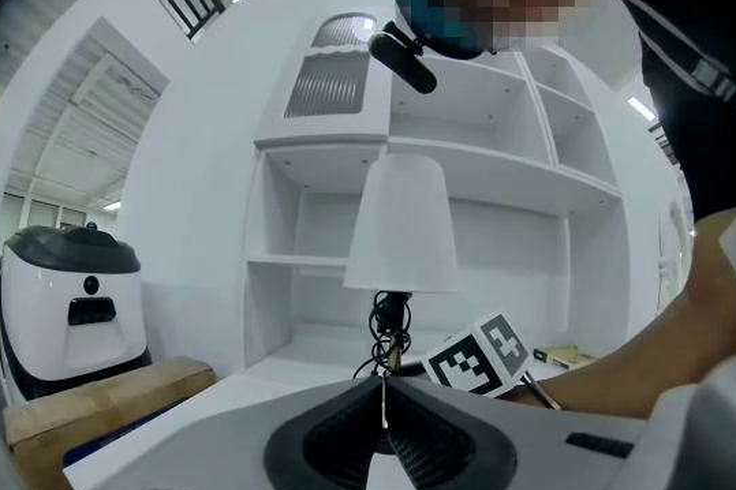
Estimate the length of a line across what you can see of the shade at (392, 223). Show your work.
Physical size ≈ 11.2 cm
Edge pixels: (357, 223), (451, 223)
Size in pixels = 451 - 357 = 94 px
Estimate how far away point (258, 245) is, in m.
0.412
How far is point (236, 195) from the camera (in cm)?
65.2
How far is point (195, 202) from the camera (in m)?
0.658
